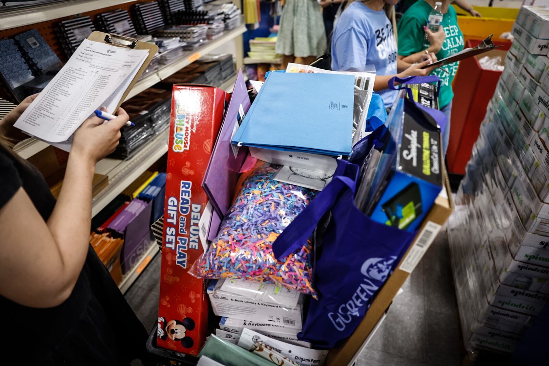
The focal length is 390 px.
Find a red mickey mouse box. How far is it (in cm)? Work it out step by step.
Pixel: (187, 215)
Opposite edges: (178, 351), (196, 85)
Apparent span = √((196 − 178)² + (351 − 85)²) = 267 px
Real span ≈ 45.0 cm
Depth = focal length × real span ÷ apparent span = 390 × 45.0 ÷ 267 = 65.7 cm
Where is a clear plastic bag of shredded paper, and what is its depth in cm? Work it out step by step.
Pixel: (260, 235)
Opposite edges: (247, 279), (277, 169)
Apparent span = √((277 − 247)² + (279 − 169)²) = 114 px
Real span ≈ 19.1 cm
Depth = focal length × real span ÷ apparent span = 390 × 19.1 ÷ 114 = 65.3 cm
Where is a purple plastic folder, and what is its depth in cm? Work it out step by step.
Pixel: (226, 157)
Opposite edges: (210, 239), (241, 71)
Apparent span = √((241 − 210)² + (239 − 71)²) = 171 px
Real span ≈ 30.7 cm
Depth = focal length × real span ÷ apparent span = 390 × 30.7 ÷ 171 = 70.0 cm
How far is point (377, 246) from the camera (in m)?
0.526
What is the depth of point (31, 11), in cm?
96.7
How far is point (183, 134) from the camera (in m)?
0.655
